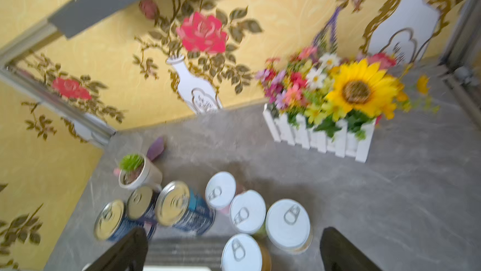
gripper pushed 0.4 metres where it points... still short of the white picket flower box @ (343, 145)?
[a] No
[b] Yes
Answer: [a] No
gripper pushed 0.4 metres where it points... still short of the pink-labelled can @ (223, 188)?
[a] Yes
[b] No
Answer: [b] No
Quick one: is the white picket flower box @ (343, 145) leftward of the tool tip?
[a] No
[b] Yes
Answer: [a] No
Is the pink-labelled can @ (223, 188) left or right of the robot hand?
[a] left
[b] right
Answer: [a] left
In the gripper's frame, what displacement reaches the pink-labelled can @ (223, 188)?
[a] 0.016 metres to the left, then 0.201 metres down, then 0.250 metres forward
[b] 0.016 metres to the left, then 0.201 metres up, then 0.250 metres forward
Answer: [a] 0.016 metres to the left, then 0.201 metres down, then 0.250 metres forward
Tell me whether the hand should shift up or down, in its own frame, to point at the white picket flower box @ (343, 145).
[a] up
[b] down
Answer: [b] down
